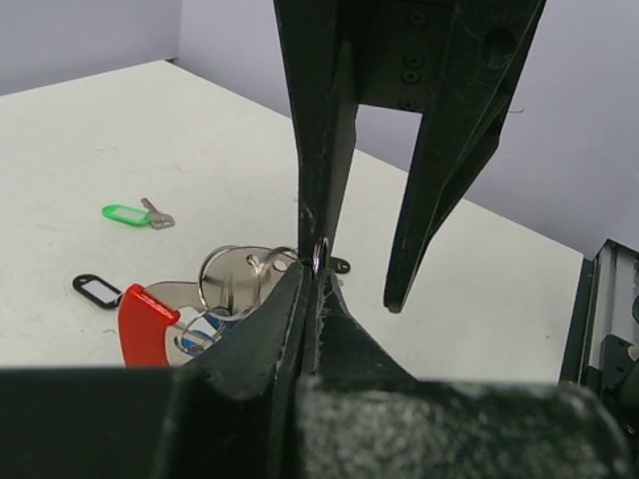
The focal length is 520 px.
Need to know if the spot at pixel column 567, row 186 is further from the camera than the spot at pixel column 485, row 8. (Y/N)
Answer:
Y
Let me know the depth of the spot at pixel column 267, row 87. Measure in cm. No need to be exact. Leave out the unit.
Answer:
83
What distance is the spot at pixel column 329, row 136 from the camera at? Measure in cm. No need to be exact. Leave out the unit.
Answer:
15
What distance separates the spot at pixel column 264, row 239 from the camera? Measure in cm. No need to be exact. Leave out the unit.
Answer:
53
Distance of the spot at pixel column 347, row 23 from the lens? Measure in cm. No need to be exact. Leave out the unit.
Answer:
14
